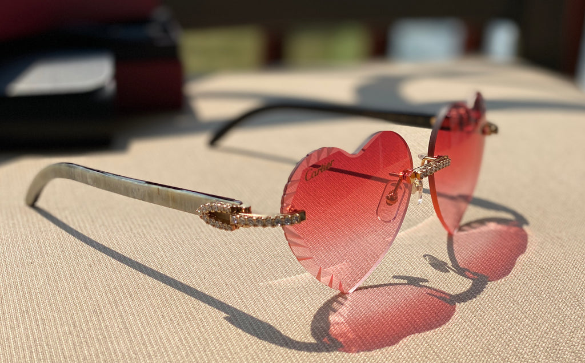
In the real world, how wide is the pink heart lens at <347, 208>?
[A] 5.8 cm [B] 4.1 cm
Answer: [A] 5.8 cm
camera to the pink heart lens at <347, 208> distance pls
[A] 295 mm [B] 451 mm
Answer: [A] 295 mm
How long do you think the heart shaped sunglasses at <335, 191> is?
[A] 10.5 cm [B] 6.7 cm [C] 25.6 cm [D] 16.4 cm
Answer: [D] 16.4 cm
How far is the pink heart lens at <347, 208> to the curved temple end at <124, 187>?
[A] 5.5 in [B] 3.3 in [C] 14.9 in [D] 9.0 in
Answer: [B] 3.3 in
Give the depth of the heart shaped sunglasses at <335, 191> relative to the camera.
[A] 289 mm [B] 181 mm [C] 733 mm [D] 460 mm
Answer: [A] 289 mm
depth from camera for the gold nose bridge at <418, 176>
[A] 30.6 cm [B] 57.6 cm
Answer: [A] 30.6 cm
